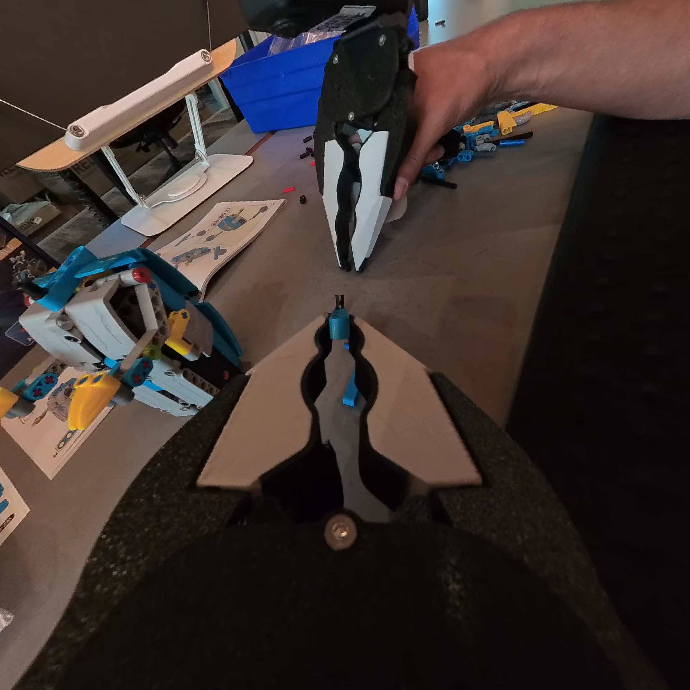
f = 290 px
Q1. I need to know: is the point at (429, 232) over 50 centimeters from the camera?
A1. no

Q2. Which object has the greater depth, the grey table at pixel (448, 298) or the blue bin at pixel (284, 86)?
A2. blue bin

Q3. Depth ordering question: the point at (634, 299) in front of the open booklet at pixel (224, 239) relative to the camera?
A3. yes

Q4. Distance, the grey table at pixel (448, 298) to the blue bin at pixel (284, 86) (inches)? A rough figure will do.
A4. 20

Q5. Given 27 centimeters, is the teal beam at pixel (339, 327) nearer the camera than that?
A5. yes

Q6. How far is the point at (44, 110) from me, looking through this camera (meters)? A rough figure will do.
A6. 0.31

